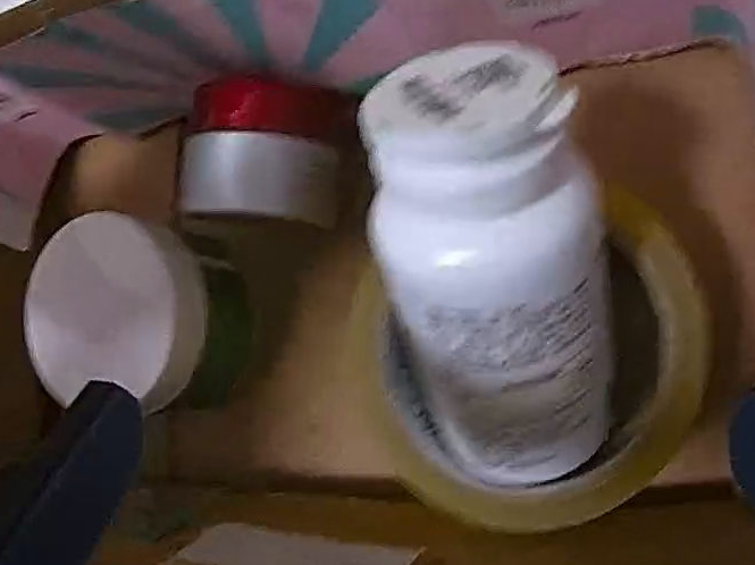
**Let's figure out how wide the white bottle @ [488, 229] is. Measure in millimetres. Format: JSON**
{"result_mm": 45}

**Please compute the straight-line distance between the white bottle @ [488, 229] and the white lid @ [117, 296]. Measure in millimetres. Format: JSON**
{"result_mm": 128}

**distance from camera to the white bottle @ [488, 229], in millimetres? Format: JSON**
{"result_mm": 126}

